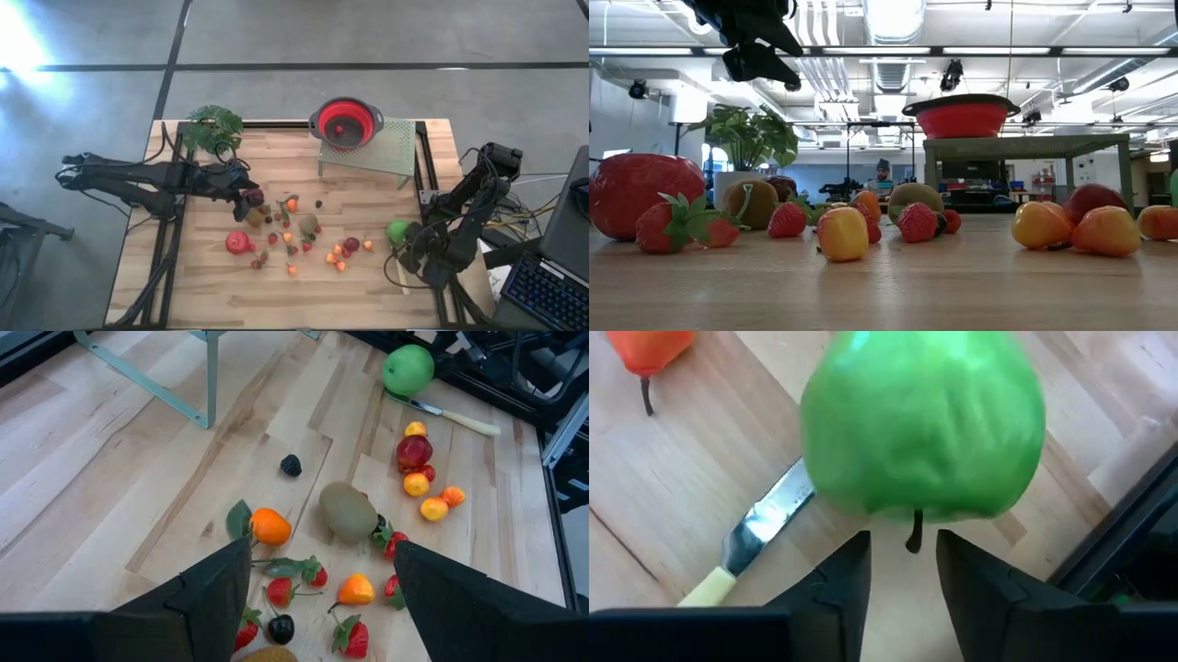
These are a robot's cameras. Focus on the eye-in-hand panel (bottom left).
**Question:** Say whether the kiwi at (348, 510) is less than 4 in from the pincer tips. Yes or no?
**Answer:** no

